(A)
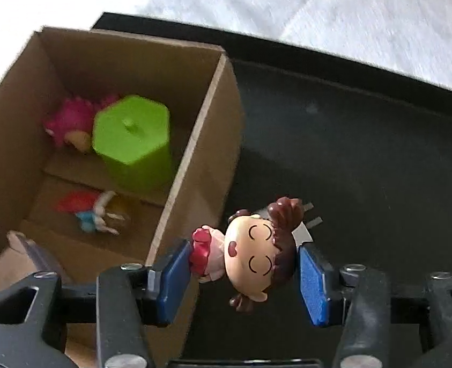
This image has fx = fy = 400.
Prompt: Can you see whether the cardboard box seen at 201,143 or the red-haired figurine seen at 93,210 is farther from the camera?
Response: The red-haired figurine

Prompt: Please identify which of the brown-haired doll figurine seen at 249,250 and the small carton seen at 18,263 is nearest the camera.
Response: The brown-haired doll figurine

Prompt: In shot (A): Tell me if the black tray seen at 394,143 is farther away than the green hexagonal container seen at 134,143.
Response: Yes

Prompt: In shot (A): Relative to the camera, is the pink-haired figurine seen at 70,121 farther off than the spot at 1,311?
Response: Yes

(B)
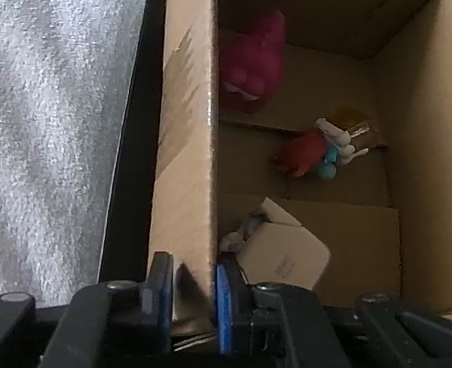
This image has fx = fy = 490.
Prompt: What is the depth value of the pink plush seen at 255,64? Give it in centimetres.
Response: 24.9 cm

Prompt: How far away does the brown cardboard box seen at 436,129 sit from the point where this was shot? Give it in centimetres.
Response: 26.2 cm

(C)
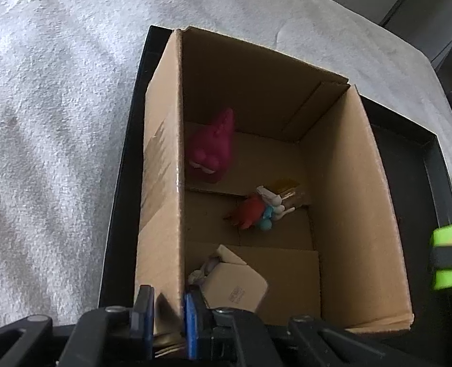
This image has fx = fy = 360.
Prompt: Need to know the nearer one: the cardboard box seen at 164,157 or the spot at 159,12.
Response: The cardboard box seen at 164,157

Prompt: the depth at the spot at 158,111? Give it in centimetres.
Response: 21.8 cm

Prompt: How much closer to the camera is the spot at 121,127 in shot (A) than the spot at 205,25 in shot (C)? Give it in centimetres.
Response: 17.0 cm

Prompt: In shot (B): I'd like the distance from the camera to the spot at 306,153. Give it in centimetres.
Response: 26.5 cm

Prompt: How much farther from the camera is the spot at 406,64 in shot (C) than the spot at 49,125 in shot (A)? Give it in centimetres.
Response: 35.2 cm

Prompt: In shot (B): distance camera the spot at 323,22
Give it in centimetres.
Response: 29.6 cm

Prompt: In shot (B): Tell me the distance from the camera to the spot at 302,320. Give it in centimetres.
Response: 8.9 cm

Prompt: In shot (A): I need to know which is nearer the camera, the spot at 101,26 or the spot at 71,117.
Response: The spot at 71,117

